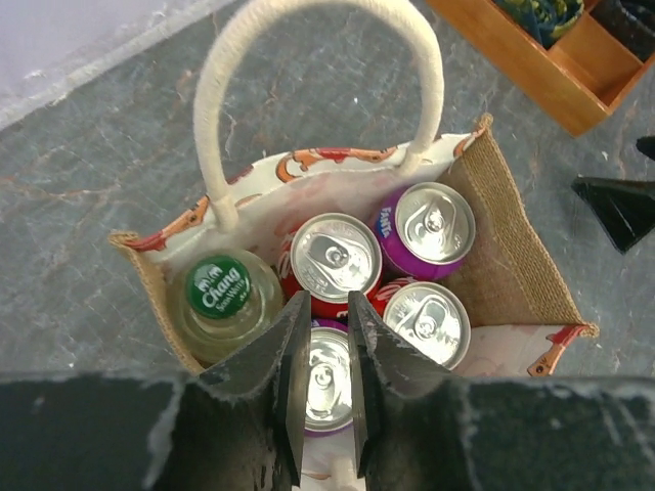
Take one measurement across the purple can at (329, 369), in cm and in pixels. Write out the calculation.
Actual span ≈ 5.2 cm
Opposite edges: (329, 328), (329, 432)
Apparent span = 432 - 328 = 104 px
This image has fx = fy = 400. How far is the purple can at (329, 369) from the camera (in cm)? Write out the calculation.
Depth = focal length * actual span / apparent span = 400 * 5.2 / 104 = 20.0 cm
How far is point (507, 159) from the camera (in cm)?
41.5
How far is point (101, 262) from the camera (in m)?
0.314
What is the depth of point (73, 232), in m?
0.315
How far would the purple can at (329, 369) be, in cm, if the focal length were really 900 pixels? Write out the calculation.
Depth = focal length * actual span / apparent span = 900 * 5.2 / 104 = 45.0 cm
